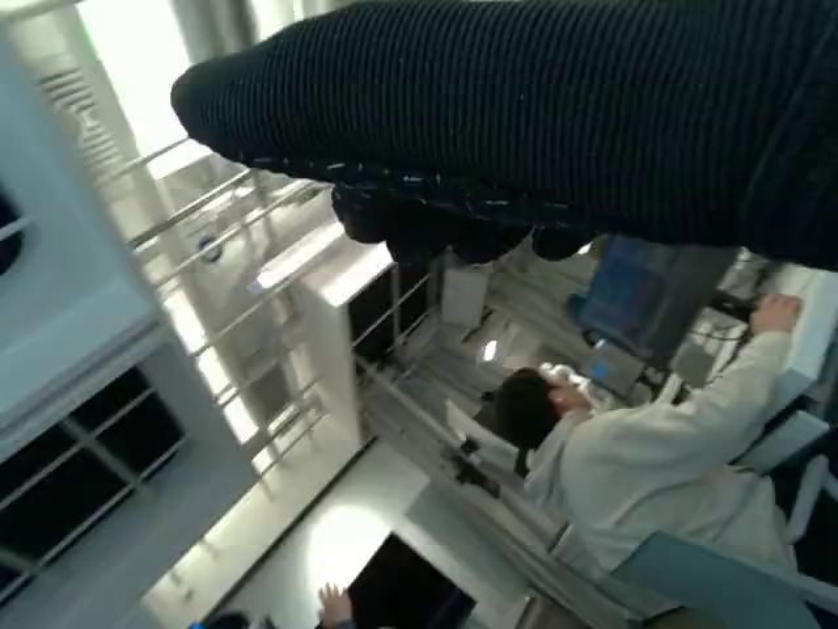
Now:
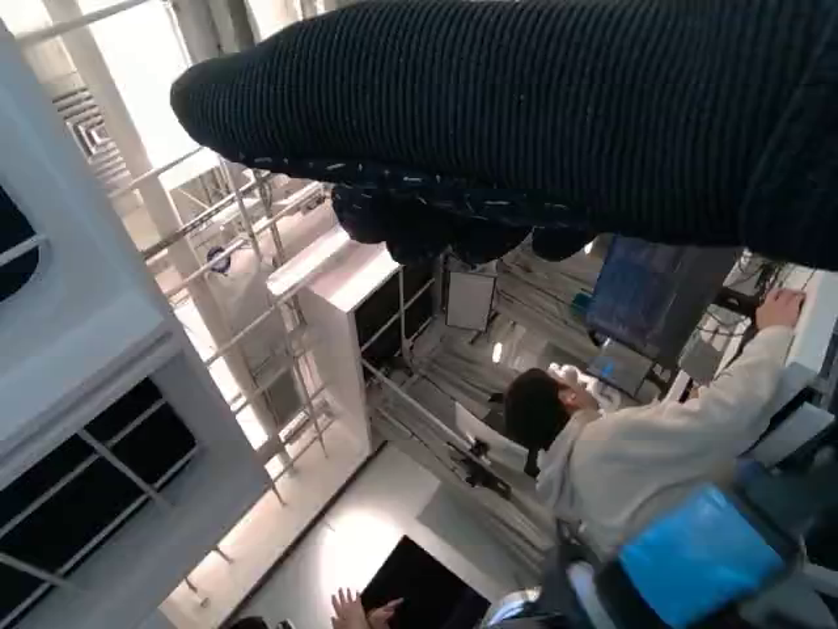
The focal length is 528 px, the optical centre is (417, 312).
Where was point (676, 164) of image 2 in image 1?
on the gripper
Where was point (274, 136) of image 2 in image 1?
on the gripper
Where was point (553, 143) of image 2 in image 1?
on the gripper
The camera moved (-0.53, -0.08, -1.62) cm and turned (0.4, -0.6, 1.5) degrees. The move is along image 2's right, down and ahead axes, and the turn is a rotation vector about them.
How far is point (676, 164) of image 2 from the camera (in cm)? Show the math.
Same point in image 1: it moves with the camera, so can't triangulate
Depth by eye ≈ 5.9 cm
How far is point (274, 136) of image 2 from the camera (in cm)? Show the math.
Same point in image 1: it moves with the camera, so can't triangulate
Depth by eye ≈ 8.0 cm
